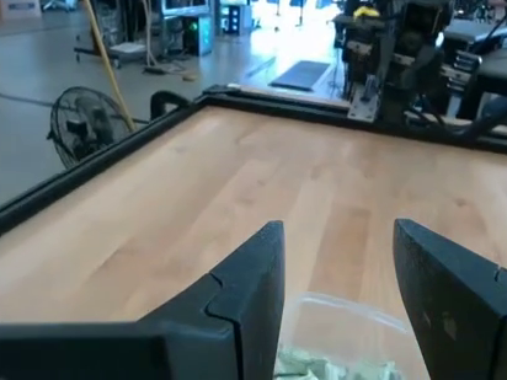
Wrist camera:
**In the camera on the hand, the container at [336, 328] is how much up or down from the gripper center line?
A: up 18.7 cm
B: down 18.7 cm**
B

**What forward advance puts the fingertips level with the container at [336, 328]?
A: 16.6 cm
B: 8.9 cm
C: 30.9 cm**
A

